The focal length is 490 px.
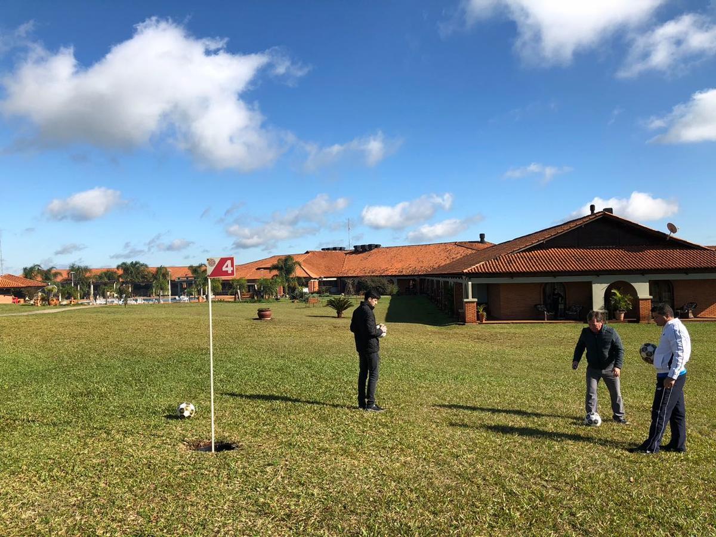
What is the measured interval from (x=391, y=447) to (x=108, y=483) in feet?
10.3

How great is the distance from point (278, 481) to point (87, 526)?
1718 mm

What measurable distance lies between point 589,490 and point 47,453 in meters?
6.05

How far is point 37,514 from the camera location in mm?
4320

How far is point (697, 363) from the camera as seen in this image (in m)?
12.7

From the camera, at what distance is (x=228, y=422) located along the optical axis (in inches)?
283

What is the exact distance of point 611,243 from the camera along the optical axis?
27.5 m

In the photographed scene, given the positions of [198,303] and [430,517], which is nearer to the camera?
[430,517]

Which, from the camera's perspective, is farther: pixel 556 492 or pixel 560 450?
pixel 560 450

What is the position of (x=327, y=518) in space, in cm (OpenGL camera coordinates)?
(-27, -219, -426)

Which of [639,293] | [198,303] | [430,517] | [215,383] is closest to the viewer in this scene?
[430,517]

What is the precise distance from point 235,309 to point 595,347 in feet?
102

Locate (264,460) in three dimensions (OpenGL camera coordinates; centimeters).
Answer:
(-107, -220, -557)

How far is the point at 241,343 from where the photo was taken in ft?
51.9

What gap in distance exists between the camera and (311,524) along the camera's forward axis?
4.14m

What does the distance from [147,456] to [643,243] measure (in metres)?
29.0

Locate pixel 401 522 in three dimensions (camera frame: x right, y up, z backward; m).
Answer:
(0.38, -2.18, -4.18)

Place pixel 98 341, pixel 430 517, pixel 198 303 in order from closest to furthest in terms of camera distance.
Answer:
1. pixel 430 517
2. pixel 98 341
3. pixel 198 303

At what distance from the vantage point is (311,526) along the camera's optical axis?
4.11 meters

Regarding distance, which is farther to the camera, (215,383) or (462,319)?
(462,319)

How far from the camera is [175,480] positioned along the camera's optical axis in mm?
5039

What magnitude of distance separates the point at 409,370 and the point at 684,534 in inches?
300

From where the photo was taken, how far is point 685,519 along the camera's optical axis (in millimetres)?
4254
